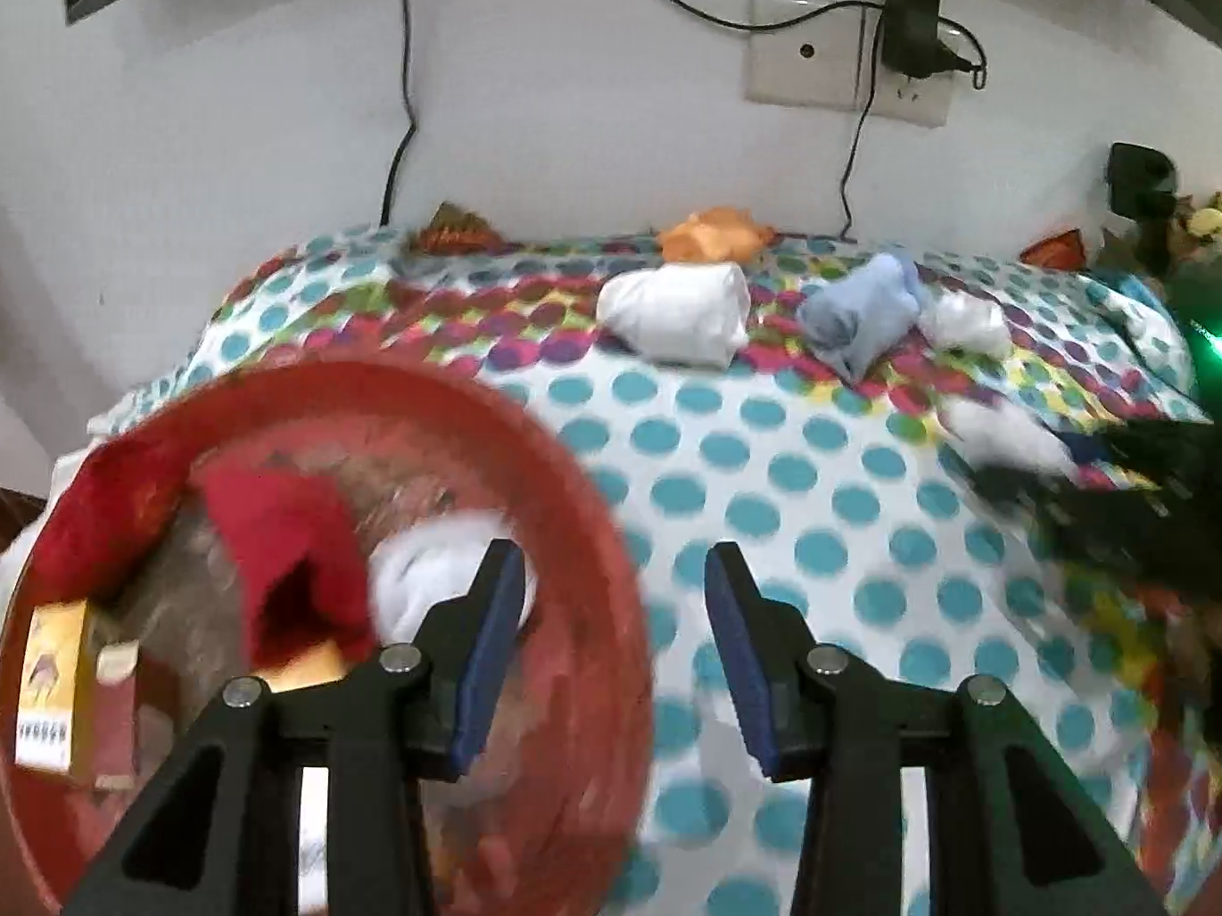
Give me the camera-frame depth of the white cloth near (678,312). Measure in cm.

Around 27.9 cm.

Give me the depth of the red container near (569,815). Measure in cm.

Around 14.2 cm.

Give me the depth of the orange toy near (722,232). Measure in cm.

Around 34.6 cm.

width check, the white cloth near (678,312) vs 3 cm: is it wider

Yes.

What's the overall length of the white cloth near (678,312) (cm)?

Around 8.4 cm.

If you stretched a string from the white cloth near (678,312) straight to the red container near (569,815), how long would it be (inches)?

Around 9.1 in.

